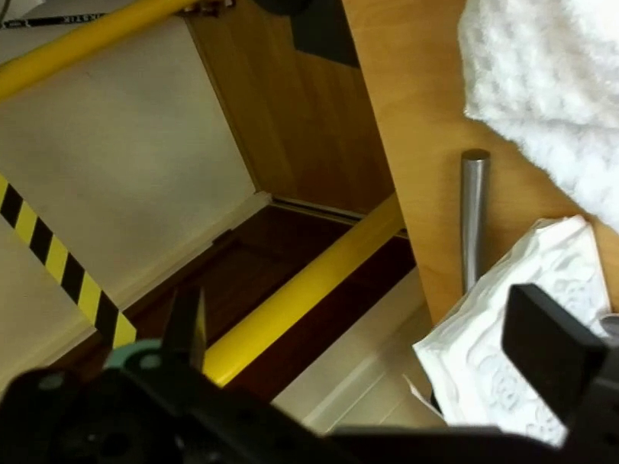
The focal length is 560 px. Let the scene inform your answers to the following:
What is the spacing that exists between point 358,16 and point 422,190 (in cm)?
17.1

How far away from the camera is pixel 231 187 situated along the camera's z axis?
2270 mm

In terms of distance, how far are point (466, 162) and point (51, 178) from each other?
161.0 cm

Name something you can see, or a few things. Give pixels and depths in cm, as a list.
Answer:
- metal rod (474, 214): 47.9 cm

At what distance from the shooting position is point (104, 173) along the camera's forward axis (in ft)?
6.10

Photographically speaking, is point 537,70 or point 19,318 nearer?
point 537,70

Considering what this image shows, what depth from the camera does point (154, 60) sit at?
1.91 m

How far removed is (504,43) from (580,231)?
176 mm

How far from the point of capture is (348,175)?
6.142ft

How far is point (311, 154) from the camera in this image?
6.387 ft

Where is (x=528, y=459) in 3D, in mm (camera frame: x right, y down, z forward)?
(35, 36, 94)

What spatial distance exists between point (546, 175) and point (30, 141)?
1.63 metres

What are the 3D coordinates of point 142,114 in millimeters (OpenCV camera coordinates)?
(-587, -412, 1919)

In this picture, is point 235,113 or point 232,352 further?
point 235,113

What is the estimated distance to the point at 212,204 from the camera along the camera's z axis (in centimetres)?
221.3

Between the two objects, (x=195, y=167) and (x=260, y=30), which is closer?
(x=260, y=30)

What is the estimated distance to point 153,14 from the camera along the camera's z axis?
1.28 metres

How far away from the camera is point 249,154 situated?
2248 mm
